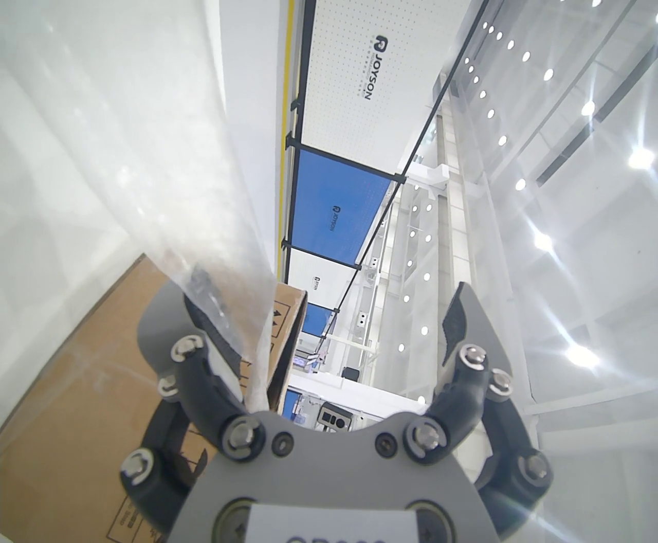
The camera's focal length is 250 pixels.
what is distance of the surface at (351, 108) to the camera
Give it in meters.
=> 1.998 m
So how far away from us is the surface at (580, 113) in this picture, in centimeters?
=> 569.6 cm
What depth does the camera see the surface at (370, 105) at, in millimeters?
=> 1941 mm
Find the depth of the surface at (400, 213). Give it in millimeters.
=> 9397 mm
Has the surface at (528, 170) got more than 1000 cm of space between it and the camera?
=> no
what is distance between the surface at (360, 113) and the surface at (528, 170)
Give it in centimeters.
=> 786.2 cm
